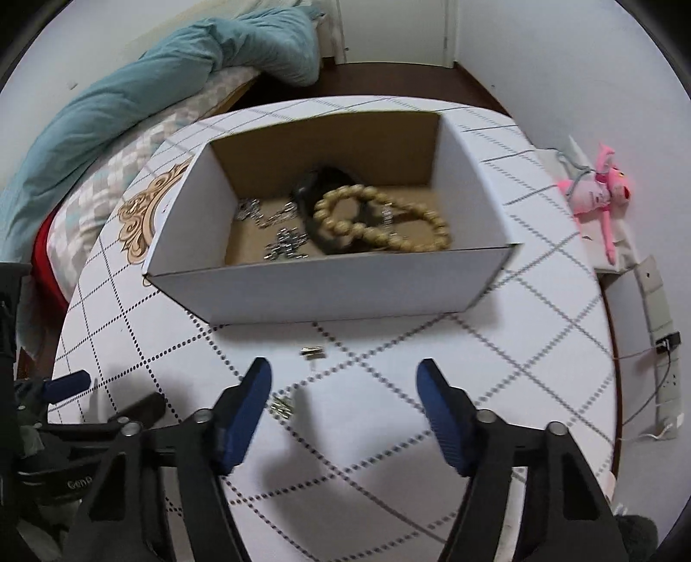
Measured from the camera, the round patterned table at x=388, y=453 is thirteen centimetres away.
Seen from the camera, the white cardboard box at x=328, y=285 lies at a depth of twelve centimetres.
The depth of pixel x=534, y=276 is sixteen centimetres.
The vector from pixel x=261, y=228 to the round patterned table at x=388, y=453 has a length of eighteen centimetres.
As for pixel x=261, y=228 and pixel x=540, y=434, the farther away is pixel x=261, y=228.
